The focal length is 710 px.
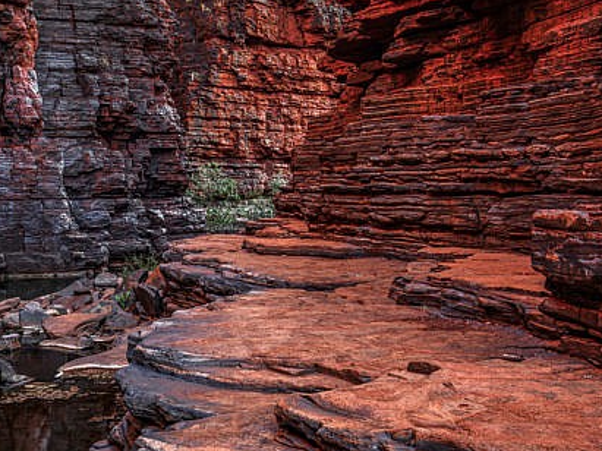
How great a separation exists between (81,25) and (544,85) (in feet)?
56.7

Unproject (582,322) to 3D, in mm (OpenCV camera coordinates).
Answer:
(1905, 663, 4834)

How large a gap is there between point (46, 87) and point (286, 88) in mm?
14779

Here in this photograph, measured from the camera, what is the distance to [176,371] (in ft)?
17.1

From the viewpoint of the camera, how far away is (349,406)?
375 centimetres

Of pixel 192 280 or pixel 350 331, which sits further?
pixel 192 280

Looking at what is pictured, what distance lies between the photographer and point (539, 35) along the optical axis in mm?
10837

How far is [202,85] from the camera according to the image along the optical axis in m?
32.0

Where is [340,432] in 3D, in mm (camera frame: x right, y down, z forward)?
(190, 1003, 3384)

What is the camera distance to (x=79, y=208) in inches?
881

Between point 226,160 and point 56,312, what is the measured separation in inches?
731

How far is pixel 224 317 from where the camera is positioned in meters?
6.99

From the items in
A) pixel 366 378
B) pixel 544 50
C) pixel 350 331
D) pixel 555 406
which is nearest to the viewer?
pixel 555 406

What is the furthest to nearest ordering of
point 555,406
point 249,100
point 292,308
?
point 249,100
point 292,308
point 555,406

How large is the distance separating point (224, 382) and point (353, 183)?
822 cm

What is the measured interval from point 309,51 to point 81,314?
24823 mm

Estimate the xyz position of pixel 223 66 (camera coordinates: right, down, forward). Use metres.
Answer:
(-3.56, -7.24, 32.55)

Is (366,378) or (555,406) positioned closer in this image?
(555,406)

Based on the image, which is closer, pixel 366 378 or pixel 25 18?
pixel 366 378

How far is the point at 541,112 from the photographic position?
9805mm

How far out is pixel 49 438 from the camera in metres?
7.87

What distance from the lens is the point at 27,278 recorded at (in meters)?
20.0

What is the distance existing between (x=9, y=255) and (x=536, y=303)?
58.1ft
